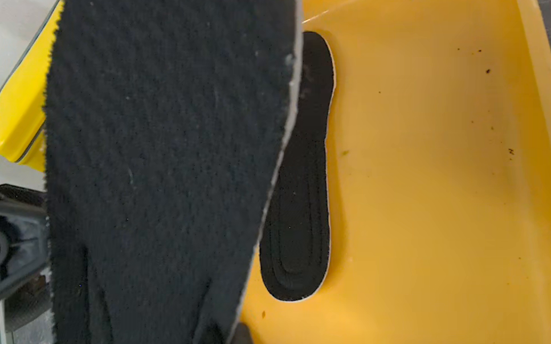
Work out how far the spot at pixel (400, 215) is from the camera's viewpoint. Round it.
I'd estimate 0.28 metres.
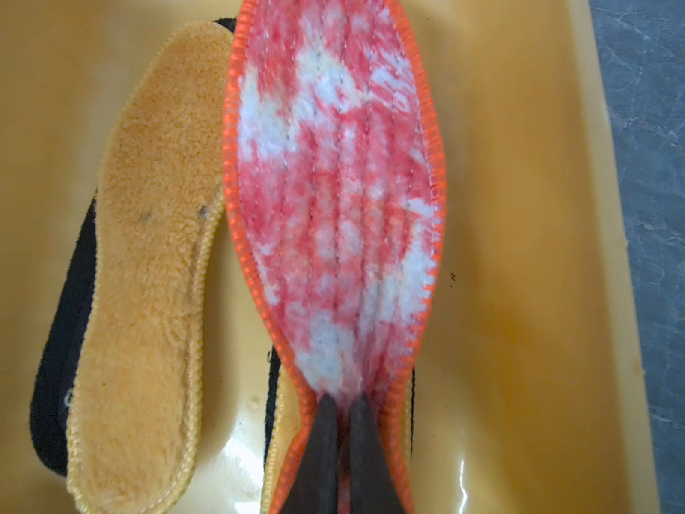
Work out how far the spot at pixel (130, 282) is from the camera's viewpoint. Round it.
I'd estimate 0.12 metres.
